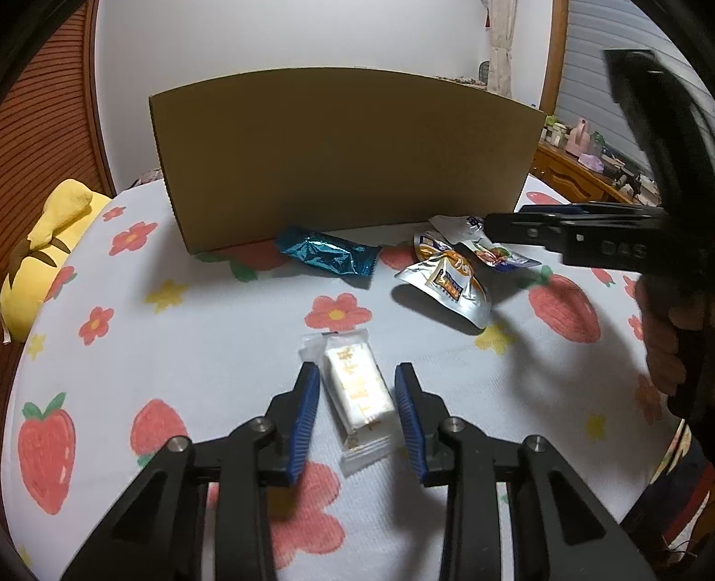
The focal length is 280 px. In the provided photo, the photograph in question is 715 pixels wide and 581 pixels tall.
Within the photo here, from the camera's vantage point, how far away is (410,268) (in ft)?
0.544

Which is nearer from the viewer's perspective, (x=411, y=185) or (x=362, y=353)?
(x=362, y=353)

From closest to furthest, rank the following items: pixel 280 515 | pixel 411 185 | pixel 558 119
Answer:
pixel 280 515 → pixel 411 185 → pixel 558 119

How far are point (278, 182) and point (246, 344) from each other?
0.104 m

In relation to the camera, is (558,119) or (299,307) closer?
(299,307)

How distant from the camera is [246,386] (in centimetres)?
12.1

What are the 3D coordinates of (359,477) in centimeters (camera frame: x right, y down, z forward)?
(0.1, 7.6, 9.6)

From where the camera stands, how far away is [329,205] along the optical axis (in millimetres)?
196

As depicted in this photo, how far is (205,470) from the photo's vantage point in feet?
0.197

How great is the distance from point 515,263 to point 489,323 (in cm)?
5.5

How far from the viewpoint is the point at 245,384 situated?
12.2 cm

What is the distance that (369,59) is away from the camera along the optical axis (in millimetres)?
1502

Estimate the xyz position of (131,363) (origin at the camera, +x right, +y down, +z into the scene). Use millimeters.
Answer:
(-129, 41, 118)

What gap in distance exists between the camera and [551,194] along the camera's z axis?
35.2 centimetres

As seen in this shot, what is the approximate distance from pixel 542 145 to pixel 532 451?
1.617 metres

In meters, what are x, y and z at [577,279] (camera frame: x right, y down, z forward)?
(0.204, -0.012, 0.202)

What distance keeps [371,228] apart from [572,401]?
0.625ft

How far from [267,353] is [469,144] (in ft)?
0.659

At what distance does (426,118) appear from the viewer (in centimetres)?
16.1

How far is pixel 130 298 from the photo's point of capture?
5.99 inches

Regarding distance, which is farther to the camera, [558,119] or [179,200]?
[558,119]

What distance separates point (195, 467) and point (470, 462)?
0.077 m

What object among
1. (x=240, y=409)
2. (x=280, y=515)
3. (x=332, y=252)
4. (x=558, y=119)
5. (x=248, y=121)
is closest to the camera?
(x=280, y=515)
